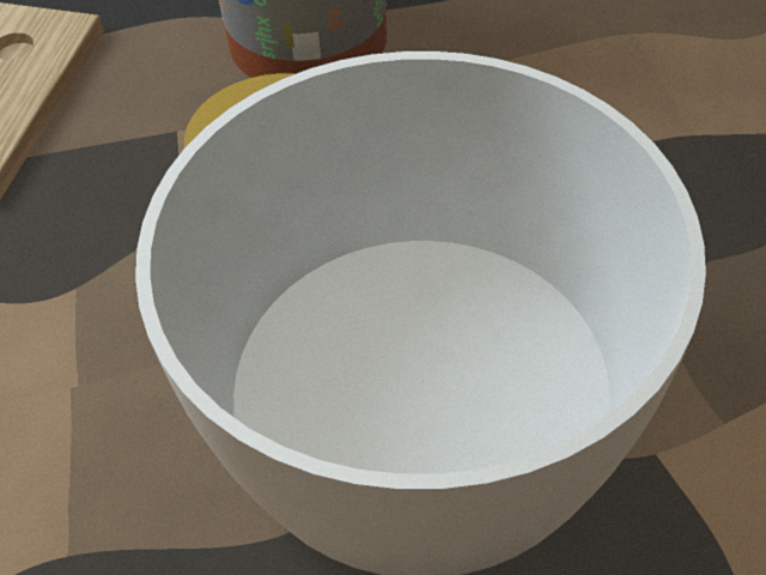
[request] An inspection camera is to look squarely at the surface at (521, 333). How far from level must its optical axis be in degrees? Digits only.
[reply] 90
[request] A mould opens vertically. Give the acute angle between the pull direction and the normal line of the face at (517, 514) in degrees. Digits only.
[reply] 84
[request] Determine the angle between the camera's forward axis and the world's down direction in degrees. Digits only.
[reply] 38
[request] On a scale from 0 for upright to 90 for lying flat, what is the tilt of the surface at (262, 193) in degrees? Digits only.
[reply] 8
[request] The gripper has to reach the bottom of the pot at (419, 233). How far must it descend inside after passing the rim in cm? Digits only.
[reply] 6.9
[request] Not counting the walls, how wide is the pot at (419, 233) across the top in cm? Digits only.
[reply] 13.2
